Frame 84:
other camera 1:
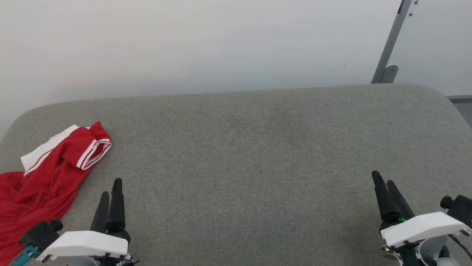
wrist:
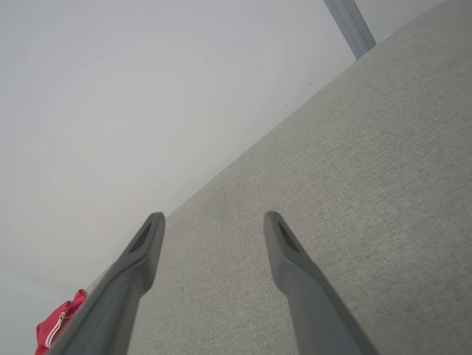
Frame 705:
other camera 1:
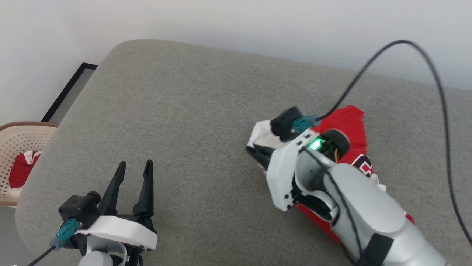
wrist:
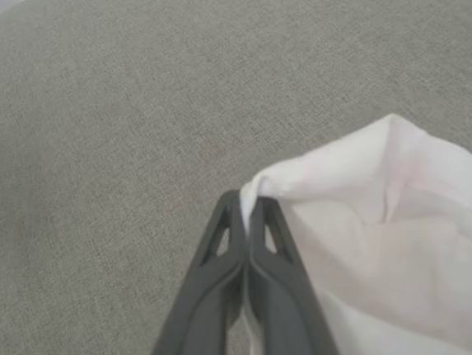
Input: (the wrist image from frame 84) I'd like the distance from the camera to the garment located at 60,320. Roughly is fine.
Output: Close to 44 cm.
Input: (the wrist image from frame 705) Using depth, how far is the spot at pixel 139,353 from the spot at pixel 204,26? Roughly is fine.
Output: Approximately 26 cm.
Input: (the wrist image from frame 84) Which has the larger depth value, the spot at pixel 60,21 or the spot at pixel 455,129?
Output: Probably the spot at pixel 60,21.
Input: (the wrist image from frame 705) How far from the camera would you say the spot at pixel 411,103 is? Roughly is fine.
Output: I'd say 27 cm.
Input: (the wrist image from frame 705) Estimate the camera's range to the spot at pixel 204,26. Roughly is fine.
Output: The camera is 35 cm from the spot at pixel 204,26.
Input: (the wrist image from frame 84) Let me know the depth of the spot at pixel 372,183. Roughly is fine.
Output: Depth: 23 cm.
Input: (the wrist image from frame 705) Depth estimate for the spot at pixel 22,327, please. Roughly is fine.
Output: Roughly 26 cm from the viewpoint.
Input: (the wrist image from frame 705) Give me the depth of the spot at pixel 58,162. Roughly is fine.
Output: Somewhere near 31 cm.
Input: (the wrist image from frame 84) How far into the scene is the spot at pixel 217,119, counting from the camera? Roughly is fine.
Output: Estimated at 62 cm.
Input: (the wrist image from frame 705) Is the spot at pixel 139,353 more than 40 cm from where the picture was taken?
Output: No
